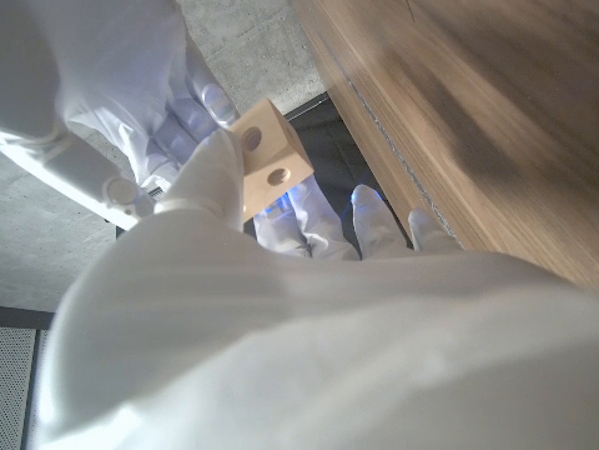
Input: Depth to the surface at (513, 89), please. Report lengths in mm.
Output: Roughly 120 mm from the viewpoint.
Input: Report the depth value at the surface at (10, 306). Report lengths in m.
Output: 1.314 m from the camera.
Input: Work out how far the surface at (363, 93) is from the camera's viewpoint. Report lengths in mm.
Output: That's 401 mm.
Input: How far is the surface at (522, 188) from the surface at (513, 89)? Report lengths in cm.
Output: I get 5.1 cm.
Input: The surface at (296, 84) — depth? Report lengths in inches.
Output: I'd estimate 34.7 in.
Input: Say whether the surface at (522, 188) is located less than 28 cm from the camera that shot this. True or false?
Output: True.
